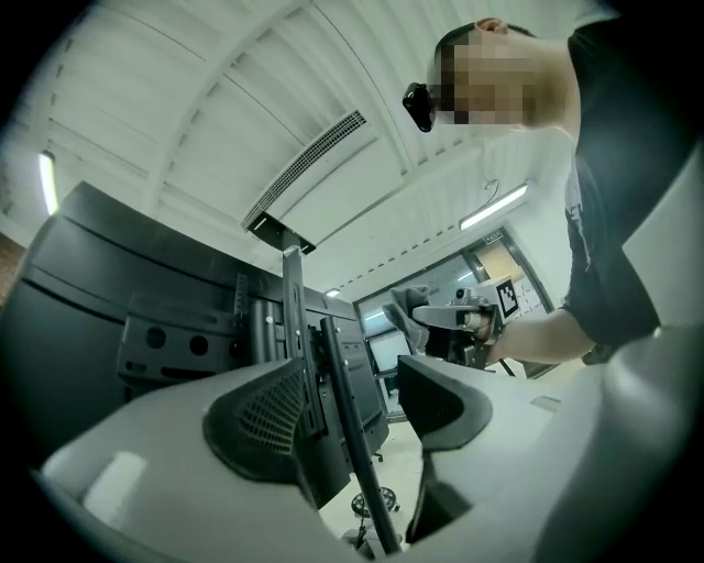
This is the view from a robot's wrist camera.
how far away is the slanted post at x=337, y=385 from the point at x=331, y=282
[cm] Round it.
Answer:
About 306 centimeters.
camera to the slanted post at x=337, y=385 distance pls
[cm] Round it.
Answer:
About 38 centimeters.
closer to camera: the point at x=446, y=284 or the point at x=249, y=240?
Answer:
The point at x=249, y=240.
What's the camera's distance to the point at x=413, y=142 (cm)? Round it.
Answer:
About 128 centimeters.
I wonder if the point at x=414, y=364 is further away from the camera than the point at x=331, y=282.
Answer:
No.
